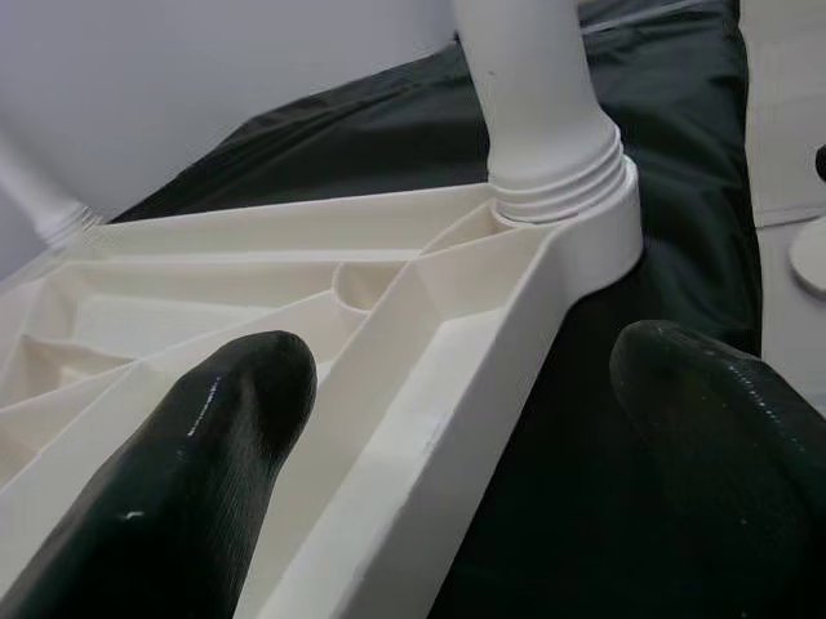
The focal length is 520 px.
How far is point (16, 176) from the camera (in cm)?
49.6
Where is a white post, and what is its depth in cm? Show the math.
Position in the image: (56, 216)
Edge pixels: (17, 207), (48, 176)
Size in the image = √((48 − 17)² + (207 − 176)²) = 44 px
True size ≈ 4.2 cm
Depth = focal length × true size / size in the image = 520 × 4.2 / 44 = 49.6 cm
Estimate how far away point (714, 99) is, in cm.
33.0
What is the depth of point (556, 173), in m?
0.187
